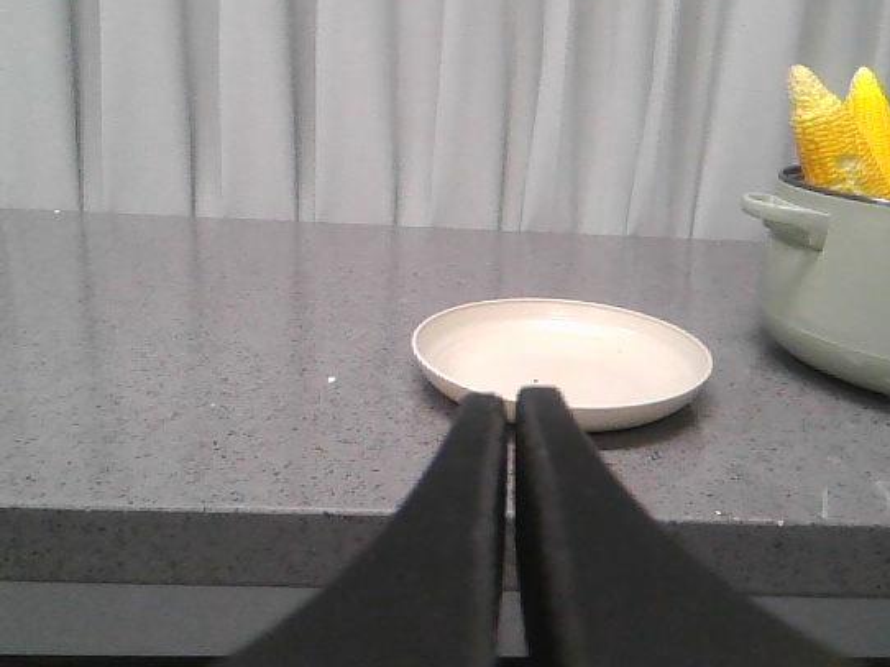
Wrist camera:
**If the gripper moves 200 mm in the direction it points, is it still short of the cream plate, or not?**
Yes

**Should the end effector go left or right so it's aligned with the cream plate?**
Right

